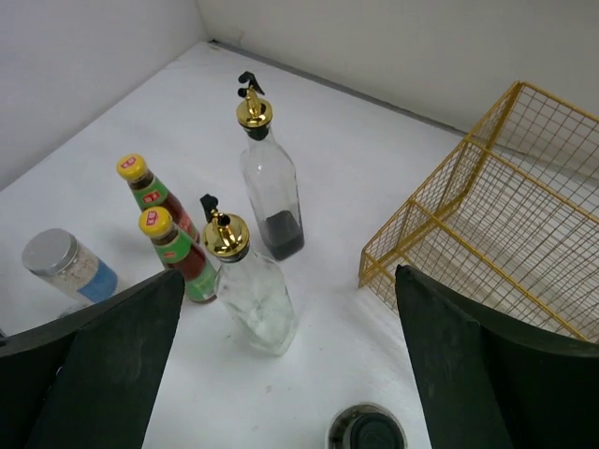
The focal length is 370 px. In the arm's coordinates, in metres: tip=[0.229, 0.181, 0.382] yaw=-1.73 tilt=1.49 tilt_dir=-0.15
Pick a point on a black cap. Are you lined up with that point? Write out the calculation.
Black cap: at (375, 430)
Going straight down, the gripper lands at: (320, 417)
Gap right in the image: about 0.039 m
Gap up in the image: about -0.043 m
Image right, in the arm's axes = (cos(yaw), sin(yaw)) = (cos(-1.73), sin(-1.73)) = (-0.159, -0.987)
Image up, in the arm's axes = (-sin(yaw), cos(yaw)) = (0.987, -0.159)
Move = gap right * image right + gap up * image up = 0.039 * (-0.159, -0.987) + (-0.043) * (0.987, -0.159) = (-0.049, -0.032) m
Target = tip + move = (0.229, 0.181) + (-0.049, -0.032) = (0.180, 0.149) m
Length of the move = sqrt((-0.049)^2 + (-0.032)^2) = 0.059 m
Lined up (within 0.02 m)? 0.059 >= 0.02, so no
